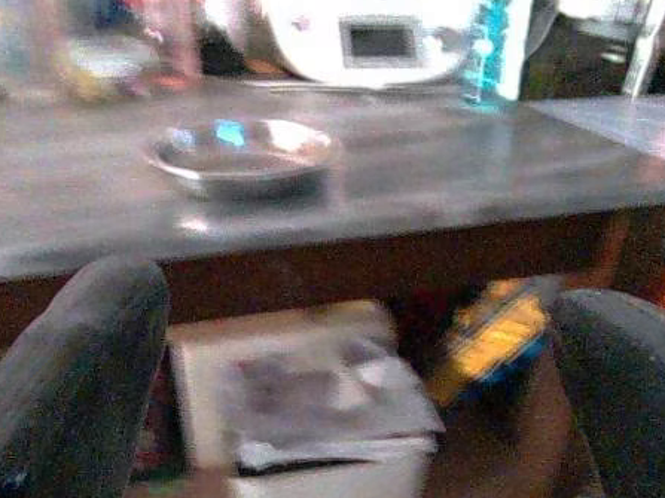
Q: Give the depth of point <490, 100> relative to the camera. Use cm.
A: 73.2
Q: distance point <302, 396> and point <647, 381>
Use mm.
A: 871
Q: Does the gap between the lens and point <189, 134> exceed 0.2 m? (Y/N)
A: Y
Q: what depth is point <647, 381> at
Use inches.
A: 3.0
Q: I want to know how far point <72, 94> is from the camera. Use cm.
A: 74.1
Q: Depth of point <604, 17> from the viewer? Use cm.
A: 90.8
